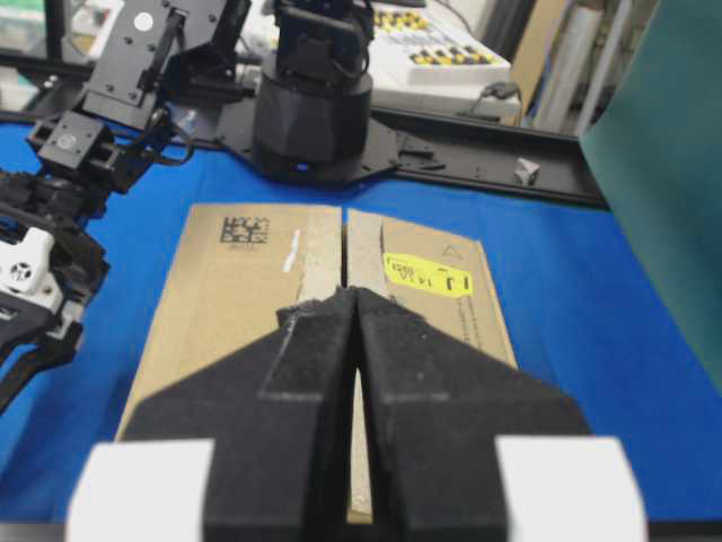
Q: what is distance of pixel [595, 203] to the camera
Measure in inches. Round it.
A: Close to 33 in.
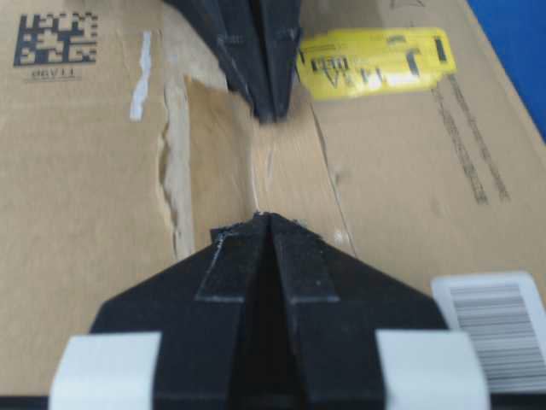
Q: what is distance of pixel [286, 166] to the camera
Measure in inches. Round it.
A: Close to 7 in.
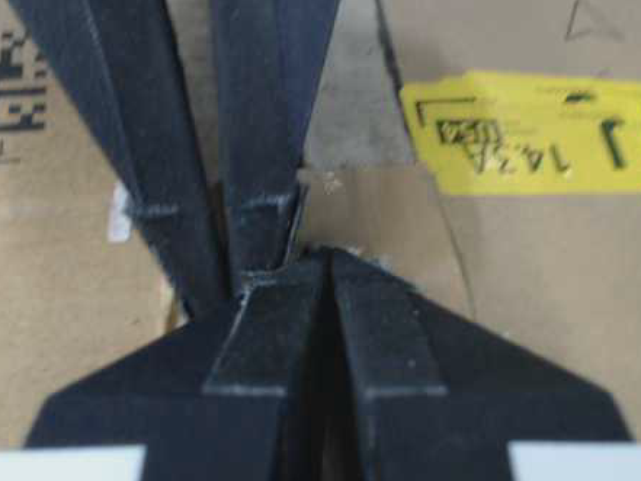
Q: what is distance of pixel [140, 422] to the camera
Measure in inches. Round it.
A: Close to 4 in.
